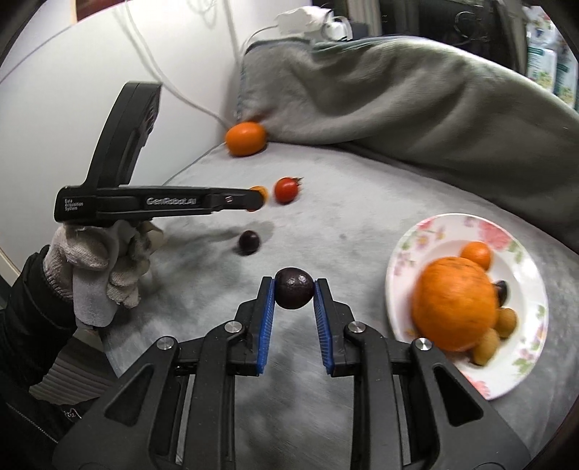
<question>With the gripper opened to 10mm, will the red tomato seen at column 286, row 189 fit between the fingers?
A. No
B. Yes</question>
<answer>A</answer>
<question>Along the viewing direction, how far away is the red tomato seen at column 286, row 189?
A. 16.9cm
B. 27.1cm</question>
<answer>B</answer>
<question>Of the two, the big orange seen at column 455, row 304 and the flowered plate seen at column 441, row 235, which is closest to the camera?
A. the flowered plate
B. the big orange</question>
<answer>B</answer>
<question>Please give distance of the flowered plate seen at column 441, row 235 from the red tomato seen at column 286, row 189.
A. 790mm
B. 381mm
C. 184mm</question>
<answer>C</answer>
